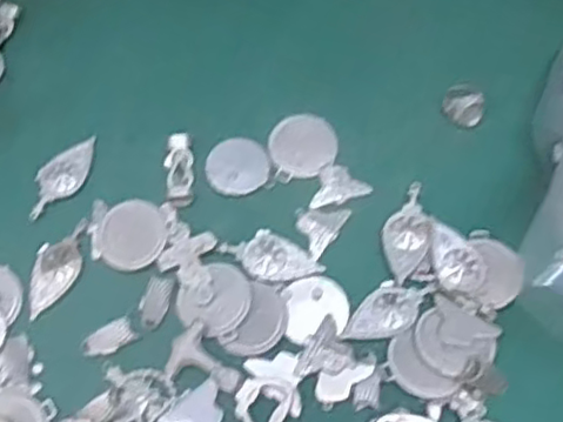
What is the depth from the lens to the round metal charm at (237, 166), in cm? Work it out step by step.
Edges: (204, 167), (271, 166)
True span across the view ≈ 3.9 cm
Span in the image = √((271 - 204)² + (167 - 166)²) = 67 px
Focal length ≈ 760 px
Depth = focal length · true span / span in the image = 760 · 3.9 / 67 = 44.2 cm
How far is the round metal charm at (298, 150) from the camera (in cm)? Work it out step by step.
Edges: (267, 145), (338, 145)
True span across the view ≈ 4.3 cm
Span in the image = 338 - 267 = 71 px
Depth = focal length · true span / span in the image = 760 · 4.3 / 71 = 46.0 cm
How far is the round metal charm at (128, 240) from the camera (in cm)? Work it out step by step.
Edges: (131, 199), (131, 272)
True span across the view ≈ 4.1 cm
Span in the image = 272 - 199 = 73 px
Depth = focal length · true span / span in the image = 760 · 4.1 / 73 = 42.7 cm
